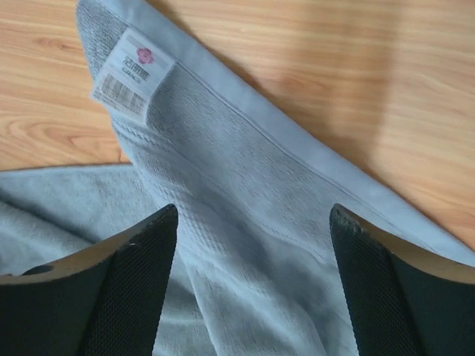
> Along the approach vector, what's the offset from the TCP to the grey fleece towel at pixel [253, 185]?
4.9 cm
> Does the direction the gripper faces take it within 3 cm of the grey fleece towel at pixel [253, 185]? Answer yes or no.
no
